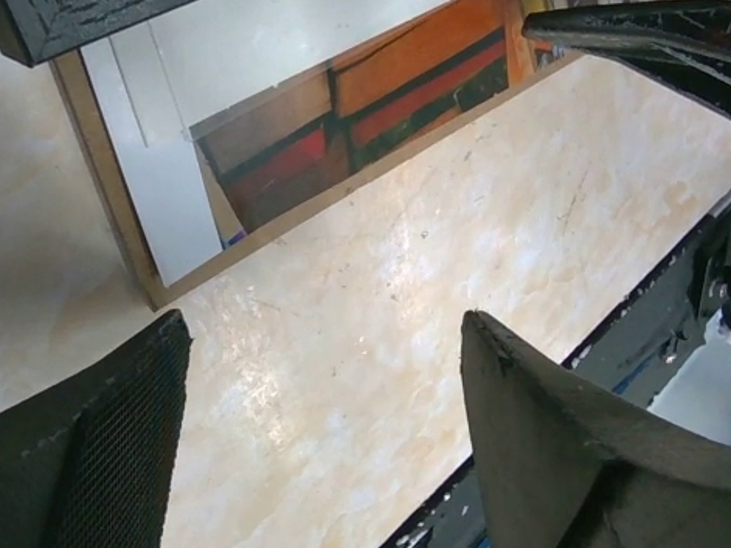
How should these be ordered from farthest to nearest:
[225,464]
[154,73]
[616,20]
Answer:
[225,464], [616,20], [154,73]

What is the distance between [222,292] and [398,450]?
0.404ft

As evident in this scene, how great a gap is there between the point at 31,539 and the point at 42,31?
0.233ft

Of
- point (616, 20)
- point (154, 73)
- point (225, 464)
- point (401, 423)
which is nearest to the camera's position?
point (154, 73)

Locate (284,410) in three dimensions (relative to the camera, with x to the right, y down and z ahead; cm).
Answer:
(-2.5, 4.1, 20.3)

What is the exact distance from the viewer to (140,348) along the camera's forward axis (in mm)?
116

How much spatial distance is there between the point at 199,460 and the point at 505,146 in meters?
0.141

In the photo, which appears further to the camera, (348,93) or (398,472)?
(398,472)

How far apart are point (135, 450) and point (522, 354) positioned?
0.066m

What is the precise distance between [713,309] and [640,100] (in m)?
0.232

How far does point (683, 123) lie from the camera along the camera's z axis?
335mm

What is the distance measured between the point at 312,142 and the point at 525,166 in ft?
0.345

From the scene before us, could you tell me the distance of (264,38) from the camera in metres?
0.143

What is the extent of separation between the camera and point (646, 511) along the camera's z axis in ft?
0.214

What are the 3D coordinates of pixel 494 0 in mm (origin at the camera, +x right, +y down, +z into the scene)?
(37, -80, 194)

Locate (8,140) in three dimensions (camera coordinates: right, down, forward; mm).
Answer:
(-65, -24, 116)

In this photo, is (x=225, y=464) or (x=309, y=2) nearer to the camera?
(x=309, y=2)

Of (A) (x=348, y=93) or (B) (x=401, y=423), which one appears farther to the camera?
(B) (x=401, y=423)

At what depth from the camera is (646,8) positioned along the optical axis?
16.3 cm

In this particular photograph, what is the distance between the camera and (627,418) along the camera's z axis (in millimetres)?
91

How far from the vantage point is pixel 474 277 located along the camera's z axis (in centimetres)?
25.1

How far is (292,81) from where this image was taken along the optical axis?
0.505 ft

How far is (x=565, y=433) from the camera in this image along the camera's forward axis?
8.7 centimetres
